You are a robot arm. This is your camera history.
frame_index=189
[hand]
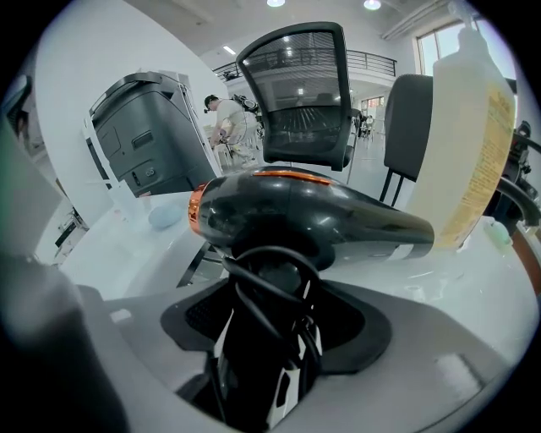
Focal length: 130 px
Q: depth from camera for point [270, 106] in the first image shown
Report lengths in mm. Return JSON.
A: {"answer_mm": 524}
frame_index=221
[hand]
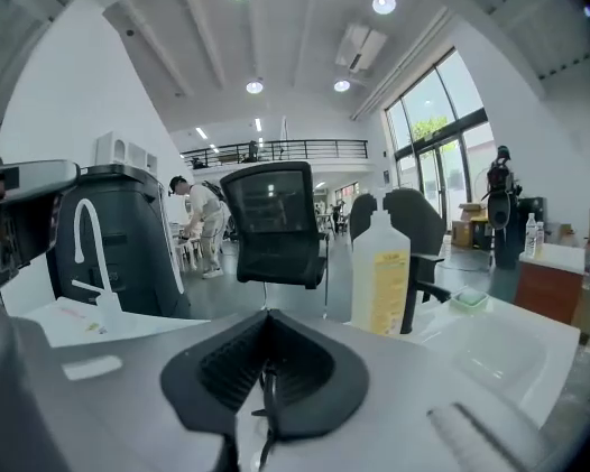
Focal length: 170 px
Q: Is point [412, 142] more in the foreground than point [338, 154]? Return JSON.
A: {"answer": true}
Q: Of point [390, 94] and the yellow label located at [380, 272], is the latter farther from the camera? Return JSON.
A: {"answer": false}
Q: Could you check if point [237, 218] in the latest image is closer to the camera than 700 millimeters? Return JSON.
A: {"answer": false}
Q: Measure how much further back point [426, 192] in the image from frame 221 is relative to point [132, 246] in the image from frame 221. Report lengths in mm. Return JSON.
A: {"answer_mm": 3859}
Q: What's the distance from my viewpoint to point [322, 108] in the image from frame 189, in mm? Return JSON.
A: {"answer_mm": 418}
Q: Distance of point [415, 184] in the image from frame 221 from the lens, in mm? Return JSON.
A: {"answer_mm": 4659}
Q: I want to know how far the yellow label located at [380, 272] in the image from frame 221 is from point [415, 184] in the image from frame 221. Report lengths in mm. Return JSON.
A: {"answer_mm": 5916}
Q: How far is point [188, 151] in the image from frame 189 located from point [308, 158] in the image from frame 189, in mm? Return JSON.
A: {"answer_mm": 658}
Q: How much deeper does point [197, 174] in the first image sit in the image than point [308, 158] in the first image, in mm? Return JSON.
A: {"answer_mm": 132}
